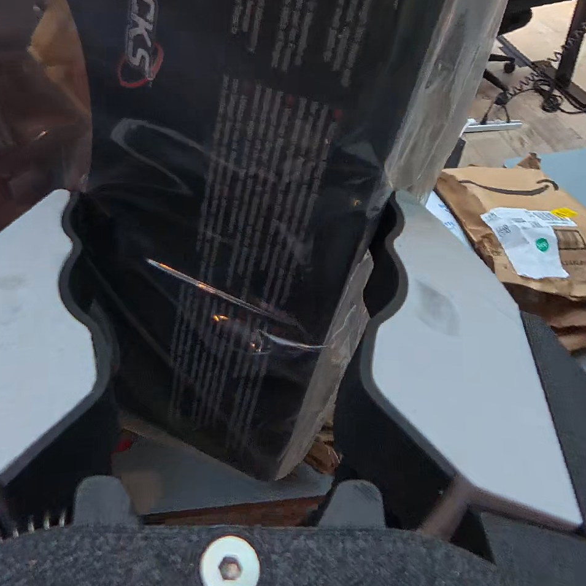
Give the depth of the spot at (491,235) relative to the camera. Depth: 91.4 centimeters.
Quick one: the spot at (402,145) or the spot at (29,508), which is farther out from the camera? It would be the spot at (402,145).
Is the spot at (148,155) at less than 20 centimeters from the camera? yes
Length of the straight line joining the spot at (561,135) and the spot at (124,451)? They're about 261.9 centimeters apart.
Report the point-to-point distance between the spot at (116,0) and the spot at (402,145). Roughly 6.8 centimeters in a straight line.
